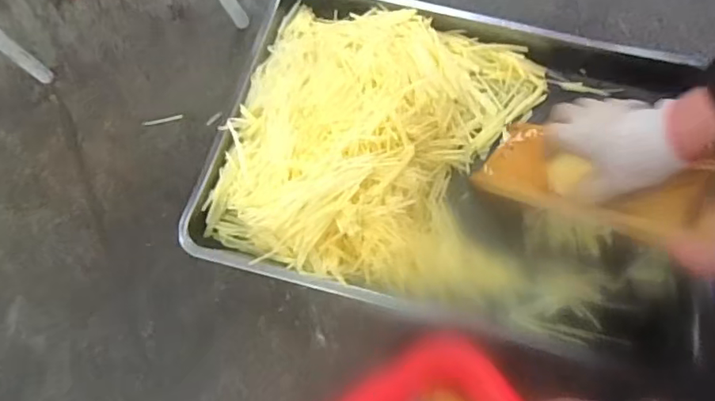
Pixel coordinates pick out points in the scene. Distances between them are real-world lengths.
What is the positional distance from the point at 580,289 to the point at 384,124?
285 millimetres

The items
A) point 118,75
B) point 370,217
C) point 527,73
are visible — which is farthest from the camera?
point 118,75

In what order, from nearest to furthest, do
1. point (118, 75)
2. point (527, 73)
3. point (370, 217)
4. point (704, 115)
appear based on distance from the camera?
point (704, 115)
point (370, 217)
point (527, 73)
point (118, 75)

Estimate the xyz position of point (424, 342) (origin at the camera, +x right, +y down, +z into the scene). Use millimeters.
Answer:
(73, 151, 587)

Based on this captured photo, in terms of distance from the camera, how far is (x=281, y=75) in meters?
0.652

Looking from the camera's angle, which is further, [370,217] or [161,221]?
[161,221]

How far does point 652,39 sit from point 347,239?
1.544 feet

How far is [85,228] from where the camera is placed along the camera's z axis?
696mm

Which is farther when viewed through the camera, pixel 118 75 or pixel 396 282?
pixel 118 75

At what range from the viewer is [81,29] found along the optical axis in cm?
77.1

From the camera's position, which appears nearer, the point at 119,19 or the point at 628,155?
the point at 628,155

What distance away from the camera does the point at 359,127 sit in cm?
61.8

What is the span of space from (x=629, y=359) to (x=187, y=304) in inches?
19.18

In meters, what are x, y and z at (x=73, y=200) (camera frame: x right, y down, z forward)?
(-0.348, -0.002, 0.711)

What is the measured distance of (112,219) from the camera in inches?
27.48

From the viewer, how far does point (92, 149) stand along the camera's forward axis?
0.733m

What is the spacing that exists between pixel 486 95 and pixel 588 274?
24.9cm

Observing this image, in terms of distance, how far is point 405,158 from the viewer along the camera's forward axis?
0.607m

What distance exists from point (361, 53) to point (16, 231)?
0.466 meters

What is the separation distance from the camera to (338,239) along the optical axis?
595 mm

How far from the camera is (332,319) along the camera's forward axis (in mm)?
622

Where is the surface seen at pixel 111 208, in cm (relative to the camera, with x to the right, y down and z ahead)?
(-29.9, 0.8, 70.3)

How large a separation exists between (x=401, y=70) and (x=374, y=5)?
112 millimetres
